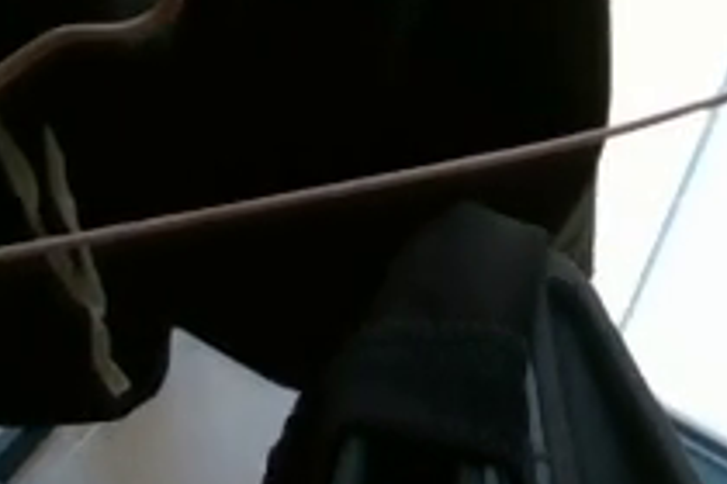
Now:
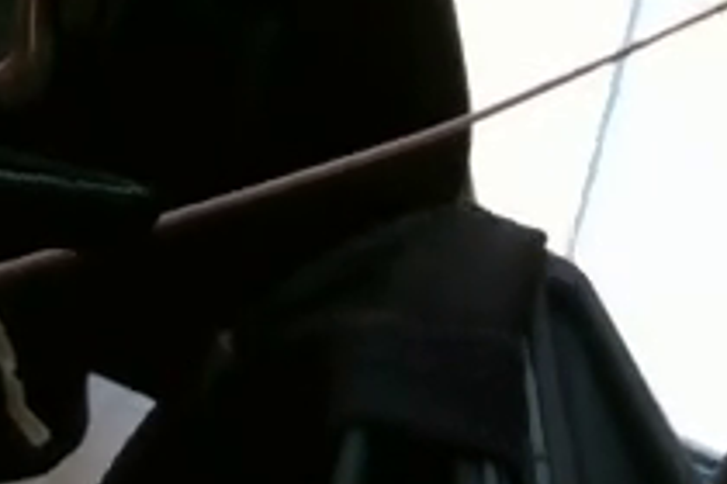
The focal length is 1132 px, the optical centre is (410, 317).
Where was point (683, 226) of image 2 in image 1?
out of view
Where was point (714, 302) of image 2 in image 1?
out of view
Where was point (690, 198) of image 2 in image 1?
out of view
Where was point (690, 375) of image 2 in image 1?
out of view
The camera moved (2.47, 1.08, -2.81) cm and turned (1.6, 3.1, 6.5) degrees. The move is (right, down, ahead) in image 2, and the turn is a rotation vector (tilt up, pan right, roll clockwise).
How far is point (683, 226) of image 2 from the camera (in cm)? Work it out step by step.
Same point in image 1: out of view, so can't triangulate
Estimated depth ~ 120.2 cm
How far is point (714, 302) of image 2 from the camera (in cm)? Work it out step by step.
Same point in image 1: out of view, so can't triangulate
Estimated depth ~ 126.3 cm
